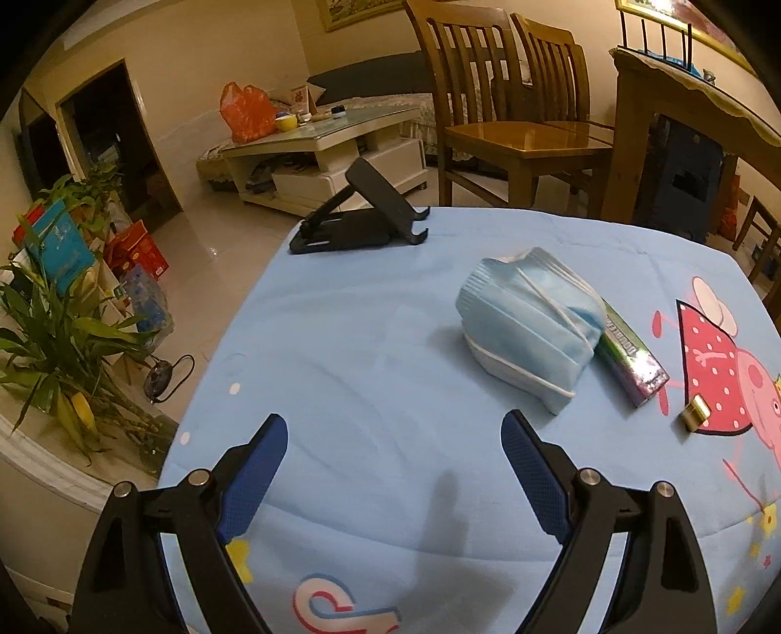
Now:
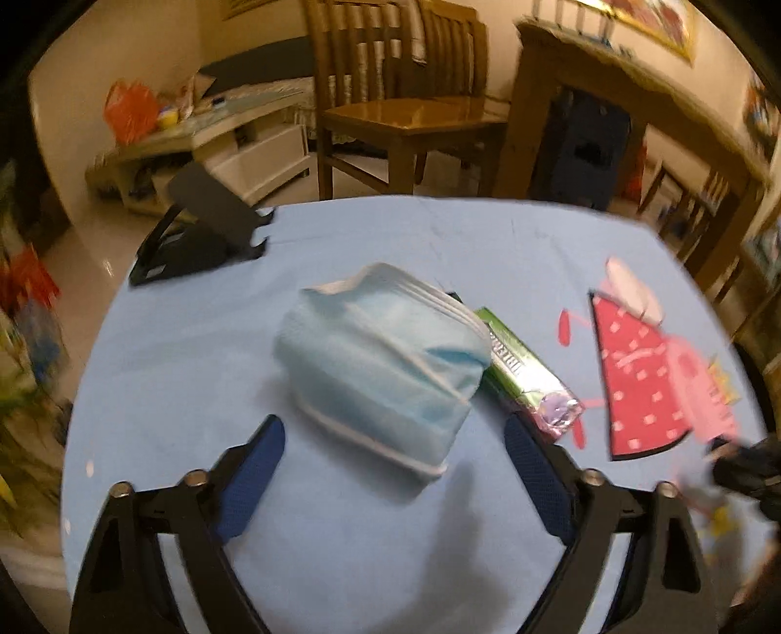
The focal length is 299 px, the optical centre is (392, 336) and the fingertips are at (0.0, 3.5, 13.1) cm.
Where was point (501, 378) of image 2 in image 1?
[610, 345]
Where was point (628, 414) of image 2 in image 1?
[702, 398]
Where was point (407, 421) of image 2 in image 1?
[554, 352]
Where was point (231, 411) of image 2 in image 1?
[402, 349]
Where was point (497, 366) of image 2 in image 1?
[608, 337]
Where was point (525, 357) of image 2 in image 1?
[629, 334]
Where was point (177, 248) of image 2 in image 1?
[339, 228]
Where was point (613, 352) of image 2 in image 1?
[693, 349]
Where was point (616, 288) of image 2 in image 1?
[698, 301]
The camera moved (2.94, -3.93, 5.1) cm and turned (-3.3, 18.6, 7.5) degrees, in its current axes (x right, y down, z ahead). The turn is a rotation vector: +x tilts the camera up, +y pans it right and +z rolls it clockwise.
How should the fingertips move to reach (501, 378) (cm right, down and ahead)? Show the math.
Same point in image 1: (610, 345)
Lens distortion: too large to triangulate
Depth ≈ 13.9 cm
Right of the camera ≈ 5.4 cm
Down from the camera ≈ 2.1 cm
From the fingertips = (right, down, depth) - fingertips = (5.4, 2.1, 13.9) - (0.0, 3.5, 13.1) = (5.4, -1.4, 0.8) cm
Between the fingers? no
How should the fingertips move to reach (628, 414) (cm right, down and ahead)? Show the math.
Same point in image 1: (702, 398)
Lens distortion: too large to triangulate
Depth ≈ 13.8 cm
Right of the camera ≈ 14.6 cm
Down from the camera ≈ 4.8 cm
From the fingertips = (right, down, depth) - fingertips = (14.6, 4.8, 13.8) - (0.0, 3.5, 13.1) = (14.6, 1.3, 0.7) cm
Between the fingers? no
